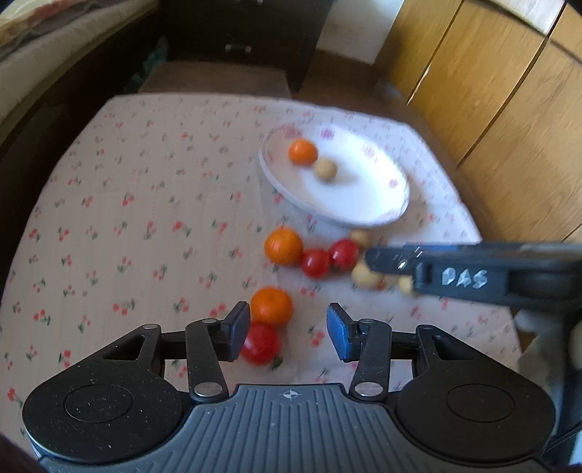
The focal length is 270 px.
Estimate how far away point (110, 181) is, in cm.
24.8
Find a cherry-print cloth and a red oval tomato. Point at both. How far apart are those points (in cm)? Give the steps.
Cherry-print cloth: pixel (150, 222), depth: about 23.6 cm
Red oval tomato: pixel (316, 261), depth: about 23.6 cm
Difference in the image plane: about 16.1 cm
Depth difference = 23.6 - 23.6 = 0.0 cm
Distance = sqrt(difference in the image plane^2 + depth difference^2) = sqrt(16.1^2 + 0.0^2) = 16.1 cm
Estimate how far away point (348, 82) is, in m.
1.24
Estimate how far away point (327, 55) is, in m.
1.16
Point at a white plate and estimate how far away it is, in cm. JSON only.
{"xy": [368, 194], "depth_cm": 33.2}
